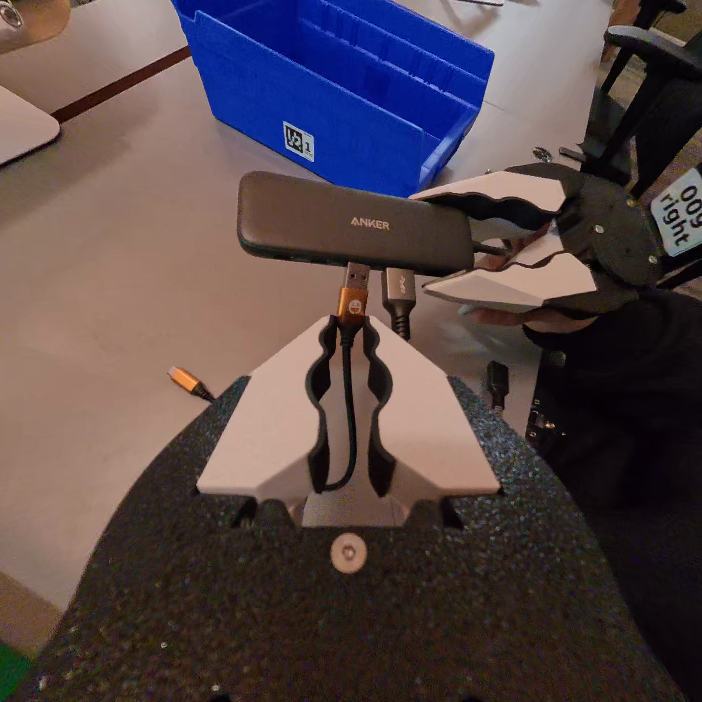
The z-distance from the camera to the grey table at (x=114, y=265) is 11 inches.
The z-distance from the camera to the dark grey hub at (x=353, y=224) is 6 inches.
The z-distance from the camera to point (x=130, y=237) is 11 inches.
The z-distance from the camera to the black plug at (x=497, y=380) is 11 inches.
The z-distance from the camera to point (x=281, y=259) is 5 inches.
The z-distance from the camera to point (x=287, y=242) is 5 inches.
